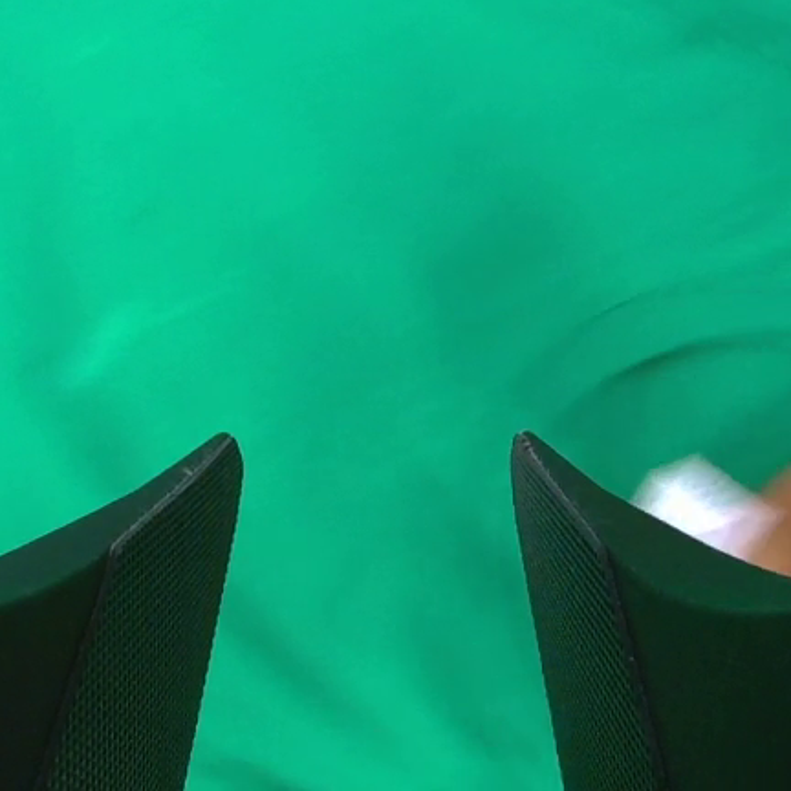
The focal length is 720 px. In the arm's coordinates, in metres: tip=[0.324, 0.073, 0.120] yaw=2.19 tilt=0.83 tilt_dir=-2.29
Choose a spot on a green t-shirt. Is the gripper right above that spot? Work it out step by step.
Green t-shirt: at (368, 195)
Spot straight below the gripper: (460, 389)
Gap right in the picture ≈ -0.031 m
Gap up in the picture ≈ 0.069 m
Picture right, in the arm's axes = (cos(yaw), sin(yaw)) = (cos(2.19), sin(2.19)) = (-0.580, 0.814)
Picture up, in the arm's axes = (-sin(yaw), cos(yaw)) = (-0.814, -0.580)
Move = gap right × picture right + gap up × picture up = -0.031 × (-0.580, 0.814) + 0.069 × (-0.814, -0.580) = (-0.038, -0.065) m
New position = tip + move = (0.324, 0.073) + (-0.038, -0.065) = (0.286, 0.008) m
Length of the move = √((-0.038)² + (-0.065)²) = 0.075 m
Lined up (within 0.02 m)? 0.075 ≥ 0.02, so no
